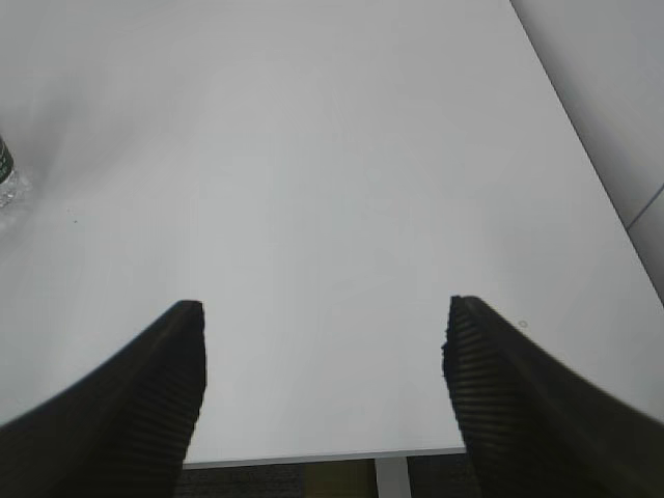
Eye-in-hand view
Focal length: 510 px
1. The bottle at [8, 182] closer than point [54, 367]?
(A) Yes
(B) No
B
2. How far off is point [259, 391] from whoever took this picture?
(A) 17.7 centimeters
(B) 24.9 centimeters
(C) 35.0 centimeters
C
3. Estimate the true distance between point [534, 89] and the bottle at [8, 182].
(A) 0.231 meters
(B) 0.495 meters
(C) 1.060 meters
B
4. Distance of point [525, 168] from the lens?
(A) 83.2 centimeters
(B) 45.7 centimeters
B
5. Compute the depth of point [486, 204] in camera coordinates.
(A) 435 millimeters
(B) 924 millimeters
A
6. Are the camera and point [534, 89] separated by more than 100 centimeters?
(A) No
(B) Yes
A
